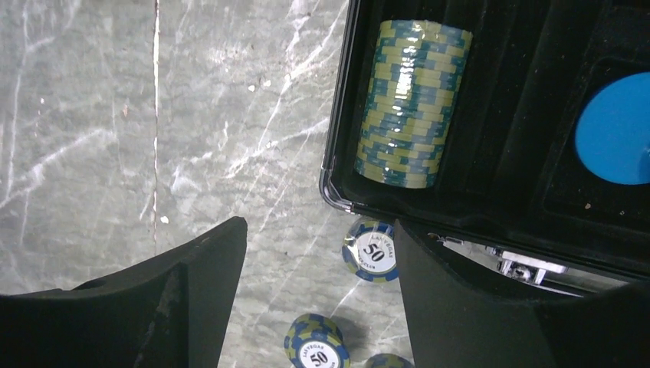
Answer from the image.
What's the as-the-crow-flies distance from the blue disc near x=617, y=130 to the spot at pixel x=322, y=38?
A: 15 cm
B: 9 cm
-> A
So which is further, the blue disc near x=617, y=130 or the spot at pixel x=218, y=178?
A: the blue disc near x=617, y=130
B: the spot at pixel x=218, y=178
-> B
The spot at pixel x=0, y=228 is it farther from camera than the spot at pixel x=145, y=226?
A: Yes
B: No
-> A
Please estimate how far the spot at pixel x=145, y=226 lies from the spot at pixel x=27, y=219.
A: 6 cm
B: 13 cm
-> B
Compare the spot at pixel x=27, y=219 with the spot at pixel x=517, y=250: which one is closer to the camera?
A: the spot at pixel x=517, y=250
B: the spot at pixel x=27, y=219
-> A
